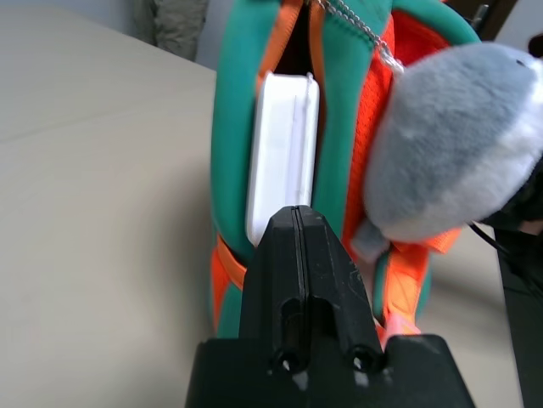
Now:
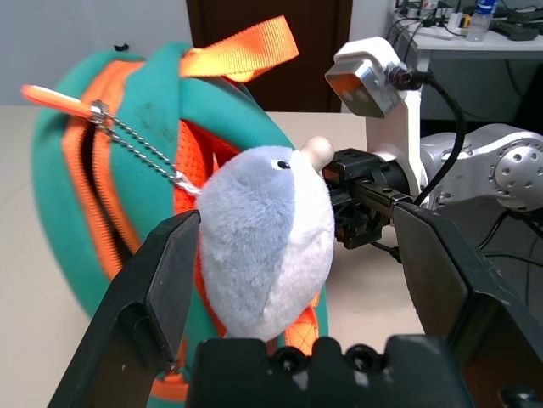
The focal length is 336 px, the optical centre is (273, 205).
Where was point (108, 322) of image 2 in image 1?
on the gripper
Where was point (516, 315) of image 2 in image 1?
on the gripper
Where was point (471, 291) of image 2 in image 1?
on the gripper
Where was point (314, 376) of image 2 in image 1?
on the gripper
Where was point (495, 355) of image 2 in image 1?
on the gripper
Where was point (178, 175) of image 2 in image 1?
[388, 49]
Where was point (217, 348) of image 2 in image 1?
on the gripper
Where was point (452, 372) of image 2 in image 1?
on the gripper
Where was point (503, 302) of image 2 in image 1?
on the gripper
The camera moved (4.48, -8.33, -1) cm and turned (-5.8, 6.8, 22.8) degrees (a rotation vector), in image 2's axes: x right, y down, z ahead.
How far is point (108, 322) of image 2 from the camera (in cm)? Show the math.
In image 1: it moves with the camera, so can't triangulate
Estimated depth ≈ 7.0 cm
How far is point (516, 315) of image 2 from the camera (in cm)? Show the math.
In image 1: it moves with the camera, so can't triangulate
Estimated depth ≈ 7.2 cm
